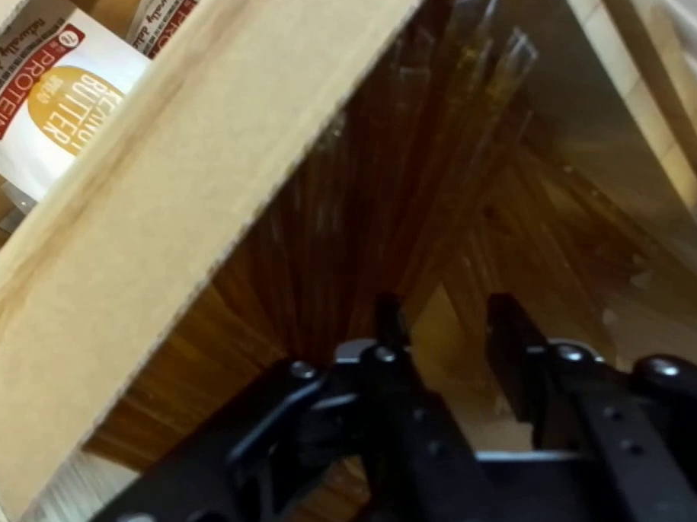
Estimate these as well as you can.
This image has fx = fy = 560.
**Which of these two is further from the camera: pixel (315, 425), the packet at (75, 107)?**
packet at (75, 107)

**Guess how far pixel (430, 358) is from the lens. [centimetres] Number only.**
22.8

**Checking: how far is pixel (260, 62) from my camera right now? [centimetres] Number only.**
11.7

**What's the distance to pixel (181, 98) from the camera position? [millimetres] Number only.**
121

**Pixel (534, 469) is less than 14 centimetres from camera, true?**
Yes

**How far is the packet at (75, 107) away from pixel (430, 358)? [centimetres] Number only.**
16.8

